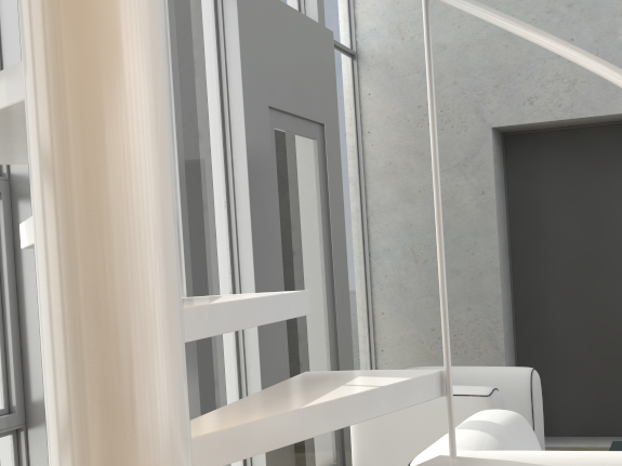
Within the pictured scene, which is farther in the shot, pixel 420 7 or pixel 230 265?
pixel 420 7

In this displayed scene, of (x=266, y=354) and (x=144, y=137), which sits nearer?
(x=144, y=137)

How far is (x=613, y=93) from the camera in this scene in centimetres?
599

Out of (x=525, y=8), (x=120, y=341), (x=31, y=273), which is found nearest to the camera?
(x=120, y=341)

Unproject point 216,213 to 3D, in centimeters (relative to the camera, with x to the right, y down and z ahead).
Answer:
(-45, -9, 461)

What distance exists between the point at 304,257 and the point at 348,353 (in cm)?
80

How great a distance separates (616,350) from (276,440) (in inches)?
201

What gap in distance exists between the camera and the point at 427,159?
6434 millimetres

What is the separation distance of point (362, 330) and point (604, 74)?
472 cm

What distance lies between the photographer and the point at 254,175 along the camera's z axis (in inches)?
188

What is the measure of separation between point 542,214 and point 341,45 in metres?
1.77

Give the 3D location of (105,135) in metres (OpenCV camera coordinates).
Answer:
(-0.27, -0.13, 1.30)

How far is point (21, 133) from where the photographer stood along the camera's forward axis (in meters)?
1.85

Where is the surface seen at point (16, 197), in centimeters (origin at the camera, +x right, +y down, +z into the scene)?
(-96, -11, 319)

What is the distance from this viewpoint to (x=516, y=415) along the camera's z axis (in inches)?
131

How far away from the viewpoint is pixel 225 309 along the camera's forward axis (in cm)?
181

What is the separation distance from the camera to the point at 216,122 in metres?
4.69

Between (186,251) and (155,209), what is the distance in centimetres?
277

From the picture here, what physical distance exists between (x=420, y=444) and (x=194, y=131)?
1.75m

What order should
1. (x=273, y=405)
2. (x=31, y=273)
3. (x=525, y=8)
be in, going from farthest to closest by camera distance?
1. (x=525, y=8)
2. (x=31, y=273)
3. (x=273, y=405)

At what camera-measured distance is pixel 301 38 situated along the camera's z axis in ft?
18.0

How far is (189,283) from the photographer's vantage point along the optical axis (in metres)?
4.09
